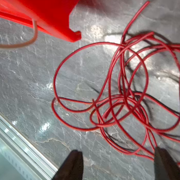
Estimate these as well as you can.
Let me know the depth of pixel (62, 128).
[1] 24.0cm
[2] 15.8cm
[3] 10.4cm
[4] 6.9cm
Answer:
[1] 24.0cm
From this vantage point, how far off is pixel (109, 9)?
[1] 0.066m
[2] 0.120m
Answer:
[2] 0.120m
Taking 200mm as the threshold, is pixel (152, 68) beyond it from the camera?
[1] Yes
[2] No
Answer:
[2] No
